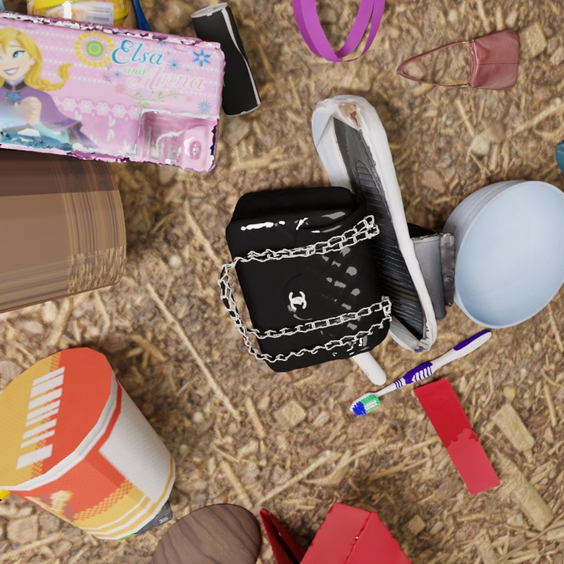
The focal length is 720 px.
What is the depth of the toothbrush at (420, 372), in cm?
78.6
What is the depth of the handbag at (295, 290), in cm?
60.7
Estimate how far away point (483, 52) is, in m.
0.65
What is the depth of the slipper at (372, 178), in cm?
65.1
